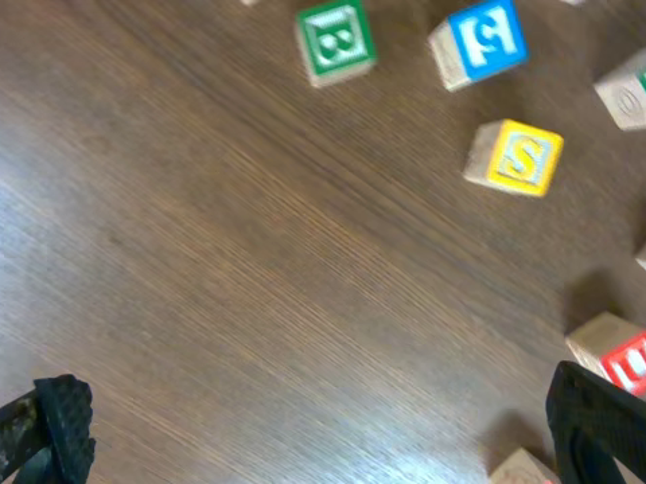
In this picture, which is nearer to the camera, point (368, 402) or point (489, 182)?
point (489, 182)

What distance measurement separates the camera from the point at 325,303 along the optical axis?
0.837ft

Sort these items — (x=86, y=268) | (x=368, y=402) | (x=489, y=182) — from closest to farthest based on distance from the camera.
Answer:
1. (x=489, y=182)
2. (x=86, y=268)
3. (x=368, y=402)

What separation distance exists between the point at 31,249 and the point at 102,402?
10.0cm

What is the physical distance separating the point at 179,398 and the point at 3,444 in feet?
0.659

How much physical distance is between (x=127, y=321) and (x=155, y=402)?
0.053 metres

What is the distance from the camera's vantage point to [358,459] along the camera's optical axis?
0.272 meters

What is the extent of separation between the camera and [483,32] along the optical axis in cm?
20.7

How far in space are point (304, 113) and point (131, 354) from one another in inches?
6.78

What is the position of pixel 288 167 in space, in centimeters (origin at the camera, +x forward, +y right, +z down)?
(24.2, -1.9, -4.1)

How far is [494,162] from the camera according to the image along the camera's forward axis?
217mm

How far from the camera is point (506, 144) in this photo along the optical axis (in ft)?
0.706

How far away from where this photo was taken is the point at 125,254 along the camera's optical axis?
0.802 ft

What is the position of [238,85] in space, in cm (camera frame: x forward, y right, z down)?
(23.3, -4.5, -8.4)

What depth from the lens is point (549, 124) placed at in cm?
24.5

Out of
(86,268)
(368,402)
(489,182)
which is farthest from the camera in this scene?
(368,402)

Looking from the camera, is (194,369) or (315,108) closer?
(315,108)

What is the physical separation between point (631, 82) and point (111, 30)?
0.265 m

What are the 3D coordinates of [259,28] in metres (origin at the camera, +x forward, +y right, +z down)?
(0.229, -0.034, -0.113)

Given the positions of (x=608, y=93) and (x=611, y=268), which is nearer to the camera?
(x=608, y=93)

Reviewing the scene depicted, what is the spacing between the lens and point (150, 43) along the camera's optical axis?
227 mm

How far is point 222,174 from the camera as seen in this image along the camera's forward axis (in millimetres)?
240

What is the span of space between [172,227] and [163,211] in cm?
1.0
